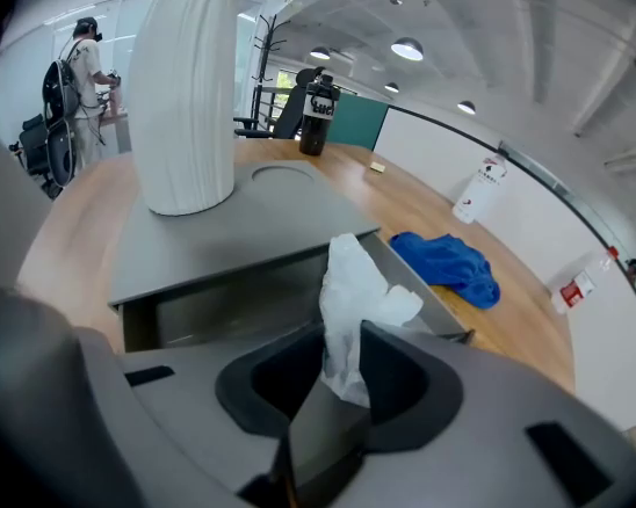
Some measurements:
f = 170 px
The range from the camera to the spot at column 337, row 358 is 104 millimetres.
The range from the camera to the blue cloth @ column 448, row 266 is 195 millimetres.
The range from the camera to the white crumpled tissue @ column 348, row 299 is 111 millimetres.
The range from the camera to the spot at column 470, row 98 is 2589 millimetres.
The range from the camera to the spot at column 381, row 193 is 368 millimetres.
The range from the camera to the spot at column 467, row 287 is 190 millimetres.
